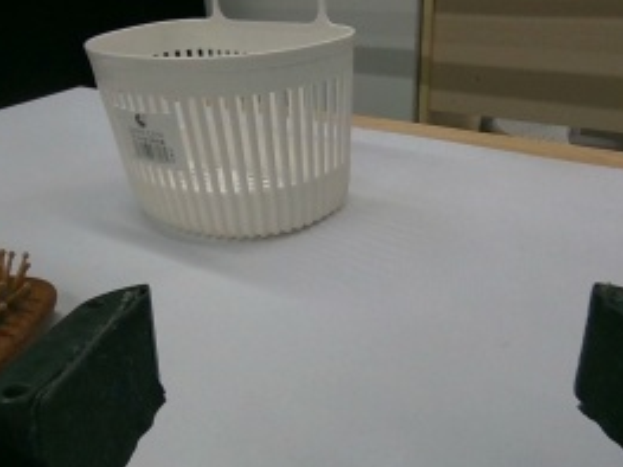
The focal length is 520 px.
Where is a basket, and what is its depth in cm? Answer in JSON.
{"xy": [226, 124], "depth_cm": 25.4}
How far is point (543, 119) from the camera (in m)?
1.348
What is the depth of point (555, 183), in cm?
34.0
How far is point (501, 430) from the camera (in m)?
0.176
